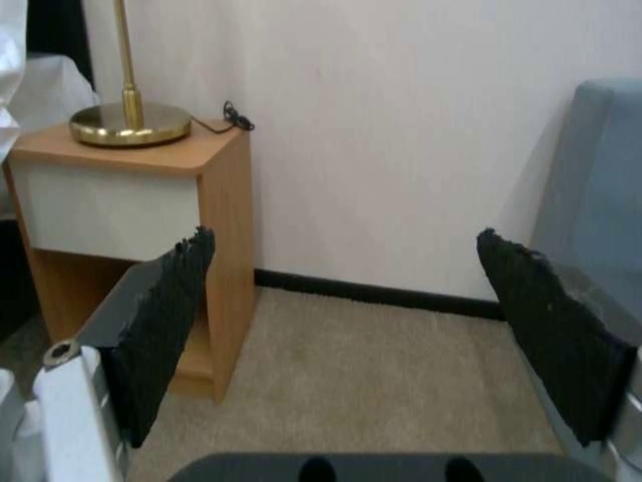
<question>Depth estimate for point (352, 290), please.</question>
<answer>1059 mm.</answer>
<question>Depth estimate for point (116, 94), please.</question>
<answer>922 mm.</answer>
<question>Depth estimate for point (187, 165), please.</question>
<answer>565 mm.</answer>
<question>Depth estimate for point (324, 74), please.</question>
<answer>855 mm.</answer>
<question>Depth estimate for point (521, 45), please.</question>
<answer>777 mm.</answer>
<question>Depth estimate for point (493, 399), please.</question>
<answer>811 mm.</answer>
